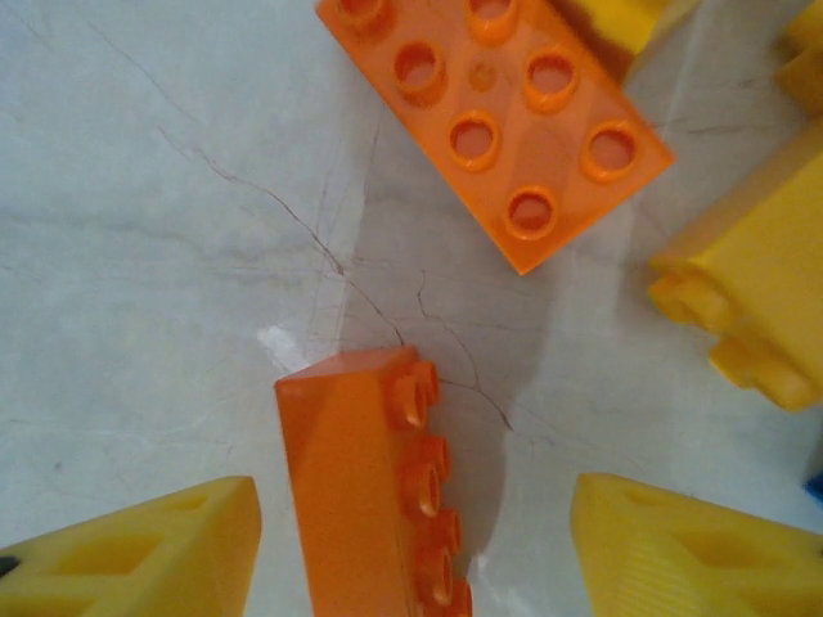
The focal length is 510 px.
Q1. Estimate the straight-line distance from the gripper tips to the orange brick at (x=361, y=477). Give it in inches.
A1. 0.5 in

